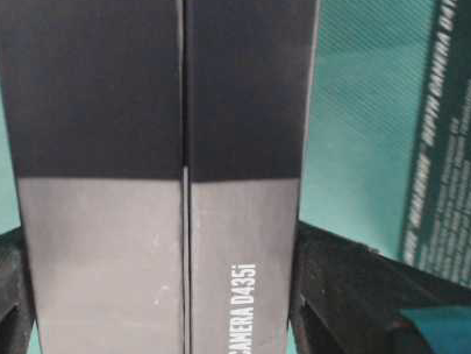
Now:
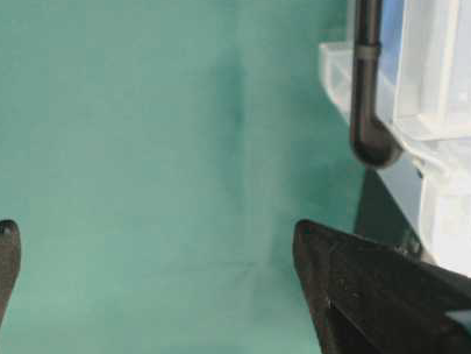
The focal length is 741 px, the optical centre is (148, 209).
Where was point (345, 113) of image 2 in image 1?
out of view
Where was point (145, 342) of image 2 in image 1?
out of view
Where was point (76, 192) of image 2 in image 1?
out of view
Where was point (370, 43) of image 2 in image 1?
out of view
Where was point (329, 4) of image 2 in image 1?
out of view
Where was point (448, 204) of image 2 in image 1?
out of view
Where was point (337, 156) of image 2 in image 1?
out of view
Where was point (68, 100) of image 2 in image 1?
out of view
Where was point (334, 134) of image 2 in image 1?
out of view
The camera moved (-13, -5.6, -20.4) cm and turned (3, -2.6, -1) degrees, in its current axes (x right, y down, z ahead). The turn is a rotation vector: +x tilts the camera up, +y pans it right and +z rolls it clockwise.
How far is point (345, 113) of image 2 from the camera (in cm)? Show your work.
Same point in image 1: out of view, so can't triangulate
Depth ≈ 35.8 cm
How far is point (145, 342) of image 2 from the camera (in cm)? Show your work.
Same point in image 1: out of view, so can't triangulate
Depth ≈ 46.7 cm
